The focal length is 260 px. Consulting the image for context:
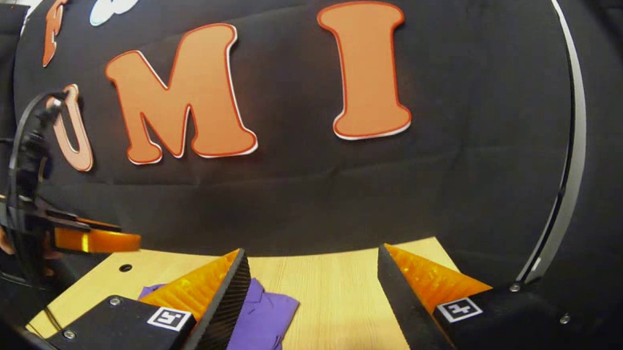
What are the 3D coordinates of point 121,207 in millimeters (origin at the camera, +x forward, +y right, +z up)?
(631, -586, -135)

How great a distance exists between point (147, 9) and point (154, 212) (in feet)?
2.00

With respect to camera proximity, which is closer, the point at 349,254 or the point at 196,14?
the point at 196,14

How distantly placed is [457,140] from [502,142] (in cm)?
13.5

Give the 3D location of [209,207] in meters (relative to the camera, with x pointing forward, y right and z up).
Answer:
(0.605, -0.253, -0.097)

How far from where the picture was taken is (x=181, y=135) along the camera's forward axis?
49.2cm

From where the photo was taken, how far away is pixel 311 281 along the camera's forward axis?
595 millimetres

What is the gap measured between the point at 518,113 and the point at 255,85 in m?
0.61

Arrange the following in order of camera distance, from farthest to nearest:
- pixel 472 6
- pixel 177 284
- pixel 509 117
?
pixel 509 117 → pixel 472 6 → pixel 177 284

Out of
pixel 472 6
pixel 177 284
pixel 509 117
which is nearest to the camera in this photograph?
pixel 177 284

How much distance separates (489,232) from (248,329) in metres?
0.67

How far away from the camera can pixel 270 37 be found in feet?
1.31

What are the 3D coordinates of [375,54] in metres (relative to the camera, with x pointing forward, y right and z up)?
(0.413, 0.121, 0.248)

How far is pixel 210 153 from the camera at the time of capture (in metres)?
0.51

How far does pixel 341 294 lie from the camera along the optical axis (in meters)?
0.53

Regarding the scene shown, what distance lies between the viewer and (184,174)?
0.55 metres

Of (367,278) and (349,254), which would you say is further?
(349,254)

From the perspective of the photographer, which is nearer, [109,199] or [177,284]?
[177,284]

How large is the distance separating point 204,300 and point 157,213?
0.67 metres

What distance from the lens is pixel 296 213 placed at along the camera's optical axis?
2.000ft

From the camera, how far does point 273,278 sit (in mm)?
622

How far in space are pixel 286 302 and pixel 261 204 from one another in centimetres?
27.1

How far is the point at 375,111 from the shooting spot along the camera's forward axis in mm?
469
